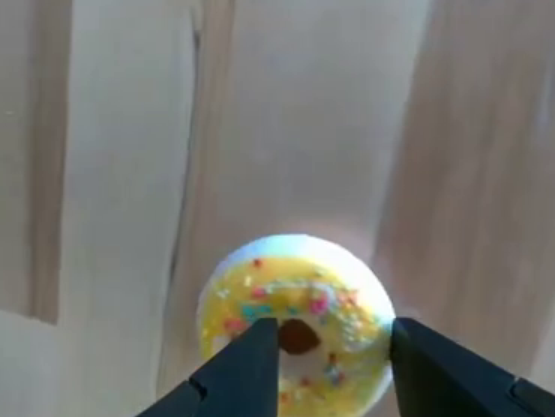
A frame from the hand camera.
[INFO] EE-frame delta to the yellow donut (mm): 9 left / 9 up / 3 back
